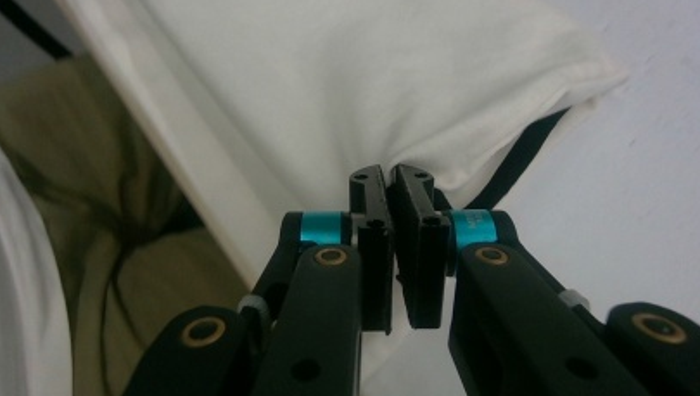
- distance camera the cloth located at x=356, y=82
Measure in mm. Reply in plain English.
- Looks like 171 millimetres.
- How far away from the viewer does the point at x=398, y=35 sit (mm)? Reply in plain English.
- Roughly 186 millimetres.
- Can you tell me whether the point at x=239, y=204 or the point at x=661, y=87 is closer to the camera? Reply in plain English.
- The closer one is the point at x=239, y=204.
